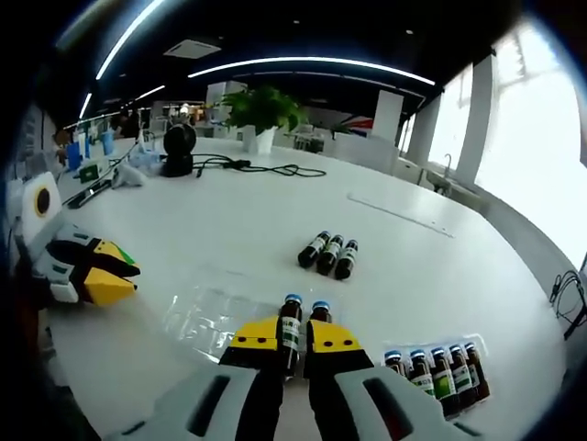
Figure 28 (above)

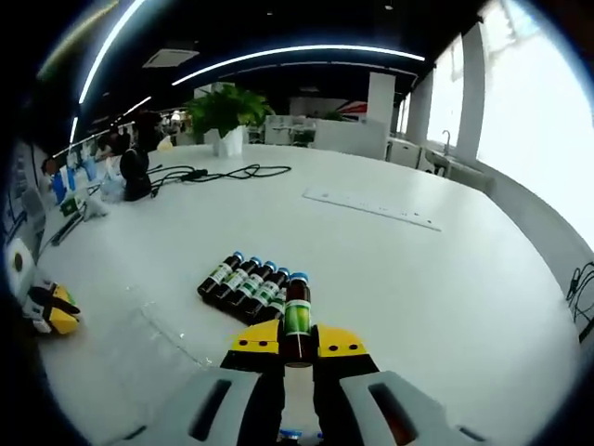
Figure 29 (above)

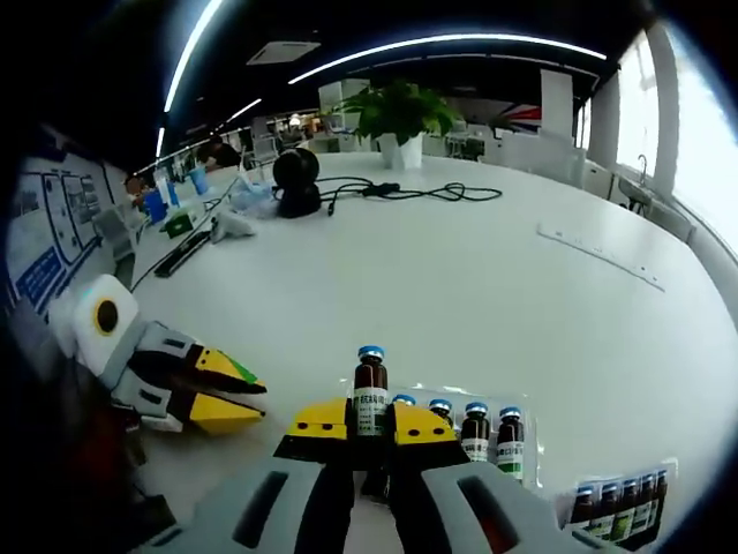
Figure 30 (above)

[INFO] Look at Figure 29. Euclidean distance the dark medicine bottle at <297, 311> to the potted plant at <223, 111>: 75 cm
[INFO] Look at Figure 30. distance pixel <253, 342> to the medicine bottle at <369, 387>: 16 cm
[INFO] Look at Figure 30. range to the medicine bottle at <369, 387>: 11 cm
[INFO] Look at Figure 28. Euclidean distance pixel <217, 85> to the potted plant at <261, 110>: 562 cm
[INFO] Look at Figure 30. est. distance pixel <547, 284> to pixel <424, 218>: 23 cm
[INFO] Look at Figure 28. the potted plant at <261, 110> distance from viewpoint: 66 cm
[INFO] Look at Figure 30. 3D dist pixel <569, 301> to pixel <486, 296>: 11 cm
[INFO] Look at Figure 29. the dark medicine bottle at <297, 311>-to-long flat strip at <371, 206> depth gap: 28 cm
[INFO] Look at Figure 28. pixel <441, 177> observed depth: 158 cm
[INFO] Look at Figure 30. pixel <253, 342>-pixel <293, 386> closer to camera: Pixel <293, 386>
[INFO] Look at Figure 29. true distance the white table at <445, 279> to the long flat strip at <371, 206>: 22 cm
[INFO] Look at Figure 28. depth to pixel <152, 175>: 41 cm
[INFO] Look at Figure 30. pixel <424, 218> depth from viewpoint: 41 cm
